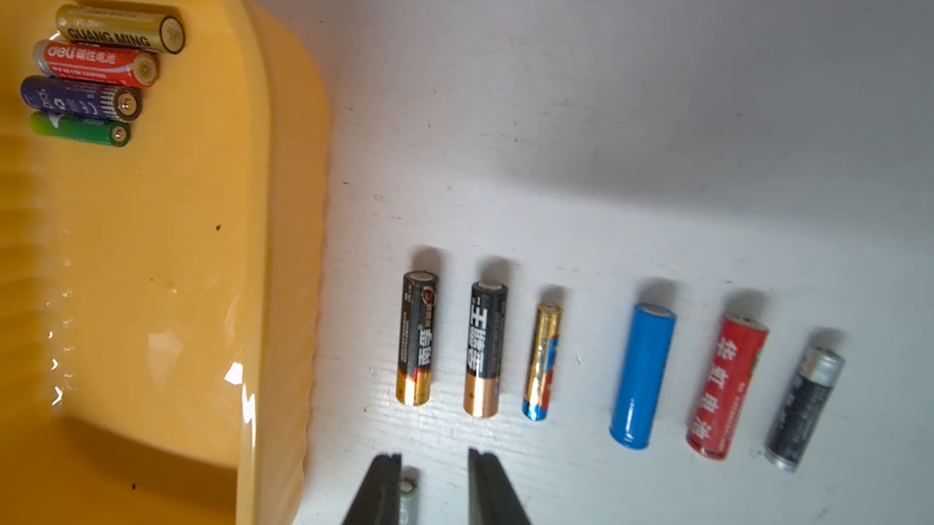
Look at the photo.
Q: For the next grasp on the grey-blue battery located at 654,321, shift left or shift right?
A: right
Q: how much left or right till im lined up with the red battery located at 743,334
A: right: 10.5 centimeters
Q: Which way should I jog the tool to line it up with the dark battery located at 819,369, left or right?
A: right
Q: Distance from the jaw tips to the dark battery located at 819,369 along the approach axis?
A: 4.8 centimeters
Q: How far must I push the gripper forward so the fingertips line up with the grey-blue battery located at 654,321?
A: 5.7 centimeters
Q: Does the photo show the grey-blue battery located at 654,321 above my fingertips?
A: yes
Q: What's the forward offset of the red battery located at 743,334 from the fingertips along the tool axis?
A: 5.2 centimeters
